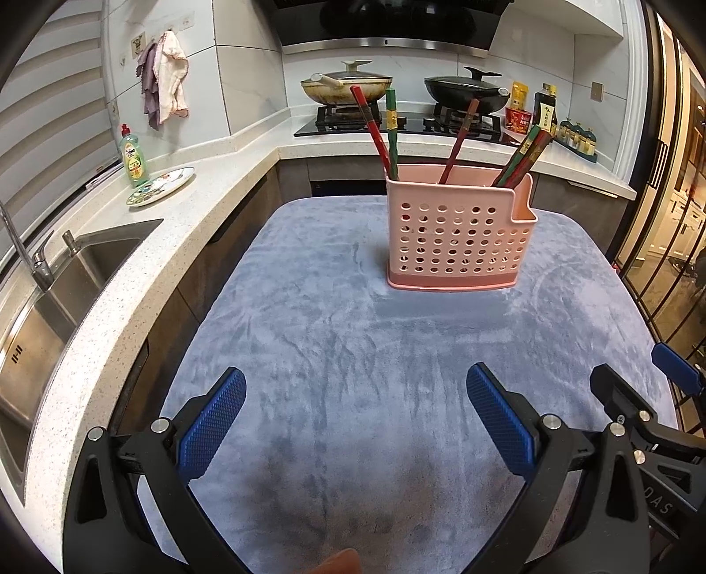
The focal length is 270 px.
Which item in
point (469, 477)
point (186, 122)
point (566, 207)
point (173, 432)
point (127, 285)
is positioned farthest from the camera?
point (566, 207)

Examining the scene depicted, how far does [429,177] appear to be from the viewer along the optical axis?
11.68 inches

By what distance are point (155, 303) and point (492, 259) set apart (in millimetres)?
437

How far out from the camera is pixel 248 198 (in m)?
0.540

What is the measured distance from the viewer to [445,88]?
0.683m

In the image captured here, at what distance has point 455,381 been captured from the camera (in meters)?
0.247

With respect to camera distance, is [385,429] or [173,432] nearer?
[173,432]

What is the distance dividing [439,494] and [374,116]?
97.9 centimetres

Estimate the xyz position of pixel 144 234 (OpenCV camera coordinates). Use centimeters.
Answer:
(-37.7, -9.3, 37.7)

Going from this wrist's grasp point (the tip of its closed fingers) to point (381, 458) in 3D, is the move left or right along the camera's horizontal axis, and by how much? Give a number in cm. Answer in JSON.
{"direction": "right", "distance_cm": 2.4}

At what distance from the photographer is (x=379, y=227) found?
1.474 ft

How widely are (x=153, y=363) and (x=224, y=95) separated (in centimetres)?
70.4

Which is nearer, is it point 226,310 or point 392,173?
point 392,173

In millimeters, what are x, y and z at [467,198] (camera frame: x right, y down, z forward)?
(115, -88, 248)

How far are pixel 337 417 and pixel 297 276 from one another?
207mm

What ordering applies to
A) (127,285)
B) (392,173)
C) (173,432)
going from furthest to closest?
(127,285)
(392,173)
(173,432)

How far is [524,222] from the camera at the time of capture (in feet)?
0.851

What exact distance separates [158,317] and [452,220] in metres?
0.395

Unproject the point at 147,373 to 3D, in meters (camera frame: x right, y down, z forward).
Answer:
(-0.277, 0.117, 0.272)

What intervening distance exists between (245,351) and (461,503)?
272mm

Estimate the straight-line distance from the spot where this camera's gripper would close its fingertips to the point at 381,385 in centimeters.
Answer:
14.0

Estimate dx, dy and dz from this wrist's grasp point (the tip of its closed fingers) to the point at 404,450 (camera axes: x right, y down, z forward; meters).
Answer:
(0.045, 0.109, 0.074)

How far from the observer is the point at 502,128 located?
915 millimetres

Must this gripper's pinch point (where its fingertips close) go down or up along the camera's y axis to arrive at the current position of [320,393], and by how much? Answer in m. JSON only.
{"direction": "down", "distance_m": 0.070}

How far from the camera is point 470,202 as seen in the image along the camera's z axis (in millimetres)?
250

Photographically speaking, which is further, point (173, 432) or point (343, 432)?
point (343, 432)

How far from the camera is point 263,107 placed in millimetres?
817
